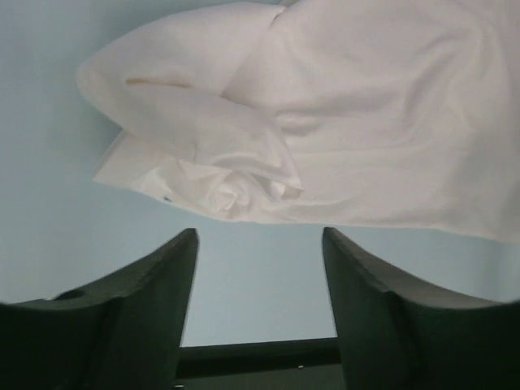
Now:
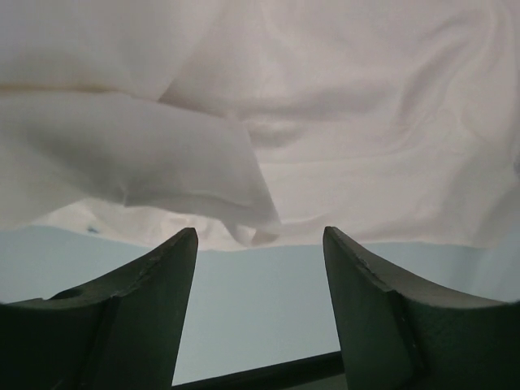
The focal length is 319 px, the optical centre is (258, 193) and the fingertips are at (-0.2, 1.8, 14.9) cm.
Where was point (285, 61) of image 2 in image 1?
[306, 73]
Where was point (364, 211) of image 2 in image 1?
[382, 198]
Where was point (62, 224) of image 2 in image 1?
[148, 192]
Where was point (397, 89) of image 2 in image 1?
[400, 93]
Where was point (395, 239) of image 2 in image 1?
[413, 225]
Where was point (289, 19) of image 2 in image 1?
[307, 44]
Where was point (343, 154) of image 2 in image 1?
[358, 146]
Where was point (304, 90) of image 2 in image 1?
[322, 95]
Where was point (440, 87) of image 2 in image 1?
[439, 90]
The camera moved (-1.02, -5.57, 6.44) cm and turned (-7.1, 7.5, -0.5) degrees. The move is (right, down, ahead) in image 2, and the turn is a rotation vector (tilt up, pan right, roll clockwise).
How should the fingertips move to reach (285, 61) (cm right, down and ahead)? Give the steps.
Match in image 1: (306, 73)
Lens distortion: small
Corrected for the turn = (306, 73) rotated by (7.1, -7.5, 0.5) degrees = (267, 27)
Parallax in y = 27 - 61 = -34 px
Pixels from centre = 27 - 193 = -166 px
Depth = (focal length * move down - pixels from centre * move ahead) / parallax = (319 * (-5.57) - (-166) * 6.44) / (-34) = (-1776.83 - (-1069.04)) / (-34) = -707.79 / (-34) = 20.8 cm
Right of the camera = (x - centre x) * depth / focal length = (285 - 258) * 20.8 / 319 = 1.8 cm
Down from the camera = (y - centre y) * depth / focal length = (61 - 193) * 20.8 / 319 = -8.6 cm
From the fingertips = (right, down, depth) - fingertips = (1.8, -8.6, 20.8) - (-0.2, 1.8, 14.9) = (2.0, -10.4, 5.9) cm
Is that point where the fingertips would close? no
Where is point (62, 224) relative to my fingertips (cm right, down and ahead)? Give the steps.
Match in image 1: (148, 192)
Lens distortion: small
Corrected for the turn = (148, 192) rotated by (7.1, -7.5, 0.5) degrees = (98, 150)
Parallax in y = 150 - 224 = -74 px
Pixels from centre = 150 - 193 = -43 px
Depth = (focal length * move down - pixels from centre * move ahead) / parallax = (319 * (-5.57) - (-43) * 6.44) / (-74) = (-1776.83 - (-276.92)) / (-74) = -1499.91 / (-74) = 20.3 cm
Right of the camera = (x - centre x) * depth / focal length = (62 - 258) * 20.3 / 319 = -12.5 cm
Down from the camera = (y - centre y) * depth / focal length = (224 - 193) * 20.3 / 319 = 2.0 cm
From the fingertips = (right, down, depth) - fingertips = (-12.5, 2.0, 20.3) - (-0.2, 1.8, 14.9) = (-12.3, 0.2, 5.4) cm
Is that point where the fingertips would close? no
